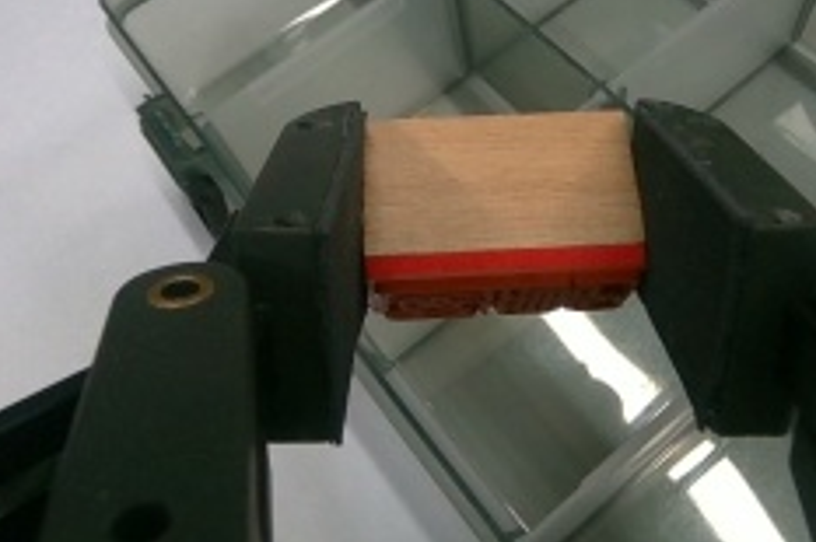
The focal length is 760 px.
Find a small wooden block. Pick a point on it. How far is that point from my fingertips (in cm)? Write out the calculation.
Where the fingertips would meet: at (504, 226), depth ≈ 11.2 cm
Small wooden block: at (502, 232), depth ≈ 9.6 cm
Forward = object depth − fingertip depth = 9.6 − 11.2 = -1.6 cm
Right of the fingertips ≈ -0.1 cm
Down from the fingertips ≈ 0.0 cm
Distance = √(forward² + right² + down²) = √((-1.6)² + (-0.1)² + 0.0²) = 1.6 cm
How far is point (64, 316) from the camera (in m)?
0.180
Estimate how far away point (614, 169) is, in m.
0.100
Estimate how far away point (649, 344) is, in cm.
15.9
